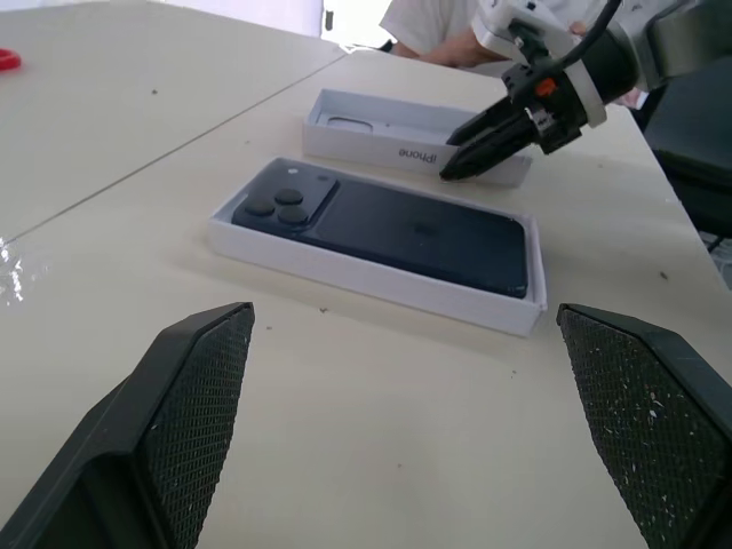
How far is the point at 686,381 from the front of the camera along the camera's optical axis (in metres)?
0.065

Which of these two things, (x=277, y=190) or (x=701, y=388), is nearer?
(x=701, y=388)

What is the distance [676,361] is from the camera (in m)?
0.069

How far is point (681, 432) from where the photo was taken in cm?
6.4

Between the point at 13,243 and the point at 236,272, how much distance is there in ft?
0.383

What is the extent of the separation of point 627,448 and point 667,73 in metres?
0.290

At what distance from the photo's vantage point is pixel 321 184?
0.269 m

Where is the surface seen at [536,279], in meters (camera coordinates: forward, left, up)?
(0.232, -0.088, -0.002)

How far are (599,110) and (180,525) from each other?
1.042 feet

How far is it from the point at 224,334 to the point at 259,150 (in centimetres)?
31.4

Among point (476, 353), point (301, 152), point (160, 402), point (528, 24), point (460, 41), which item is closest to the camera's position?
point (160, 402)

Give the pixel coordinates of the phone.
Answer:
(402,227)

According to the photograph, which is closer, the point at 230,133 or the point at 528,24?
the point at 528,24

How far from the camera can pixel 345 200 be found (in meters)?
0.261

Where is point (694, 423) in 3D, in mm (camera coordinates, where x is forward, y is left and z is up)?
(62, -46, -21)

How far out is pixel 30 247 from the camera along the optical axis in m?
0.232

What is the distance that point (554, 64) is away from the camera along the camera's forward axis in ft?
0.915

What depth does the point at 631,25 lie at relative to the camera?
0.274m
